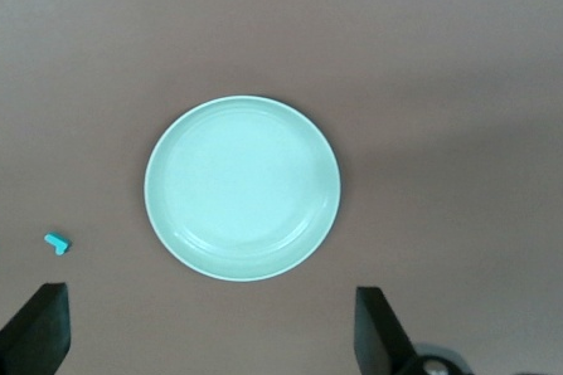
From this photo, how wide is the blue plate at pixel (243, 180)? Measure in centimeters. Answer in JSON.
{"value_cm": 19.8}
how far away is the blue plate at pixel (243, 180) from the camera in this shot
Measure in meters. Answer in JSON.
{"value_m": 0.515}
